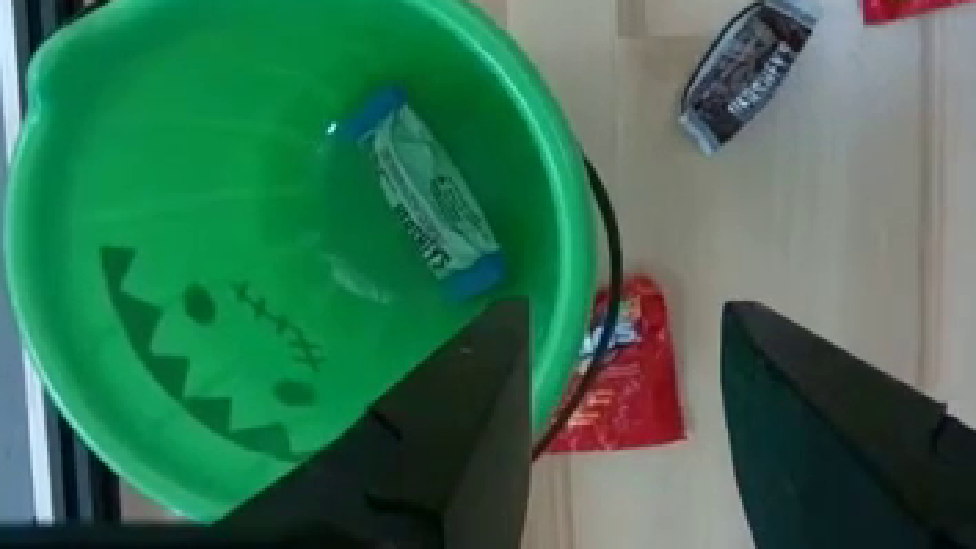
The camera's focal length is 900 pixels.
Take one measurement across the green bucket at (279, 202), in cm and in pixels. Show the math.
Actual span ≈ 16.9 cm
Edge pixels: (5, 279), (582, 154)
Span in the image = sqrt((582 - 5)^2 + (279 - 154)^2) = 590 px
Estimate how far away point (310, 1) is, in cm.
26.5
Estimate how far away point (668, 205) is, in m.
0.364
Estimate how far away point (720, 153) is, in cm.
35.9
